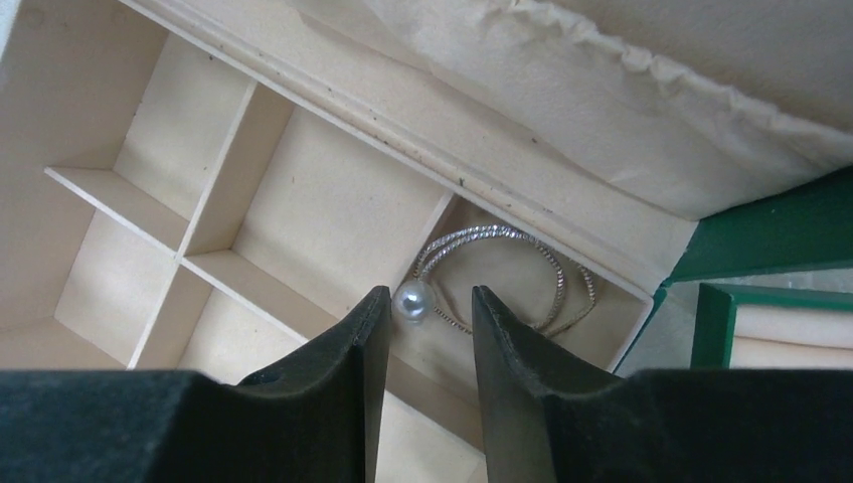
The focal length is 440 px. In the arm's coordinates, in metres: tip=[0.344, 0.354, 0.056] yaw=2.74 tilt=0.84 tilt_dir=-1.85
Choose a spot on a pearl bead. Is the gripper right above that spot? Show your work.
Pearl bead: pixel (415, 294)
Spot straight below the gripper: (431, 291)
Gap right in the image ≈ -0.005 m
Gap up in the image ≈ -0.001 m
Image right, in the arm's axes = (cos(yaw), sin(yaw)) = (cos(2.74), sin(2.74)) = (-0.920, 0.391)
Image up, in the arm's axes = (-sin(yaw), cos(yaw)) = (-0.391, -0.920)
Move = gap right × image right + gap up × image up = -0.005 × (-0.920, 0.391) + (-0.001) × (-0.391, -0.920) = (0.005, -0.001) m
New position = tip + move = (0.344, 0.354) + (0.005, -0.001) = (0.349, 0.353) m
Length of the move = √(0.005² + (-0.001)²) = 0.005 m
Lined up (within 0.02 m)? 0.005 < 0.02, so yes
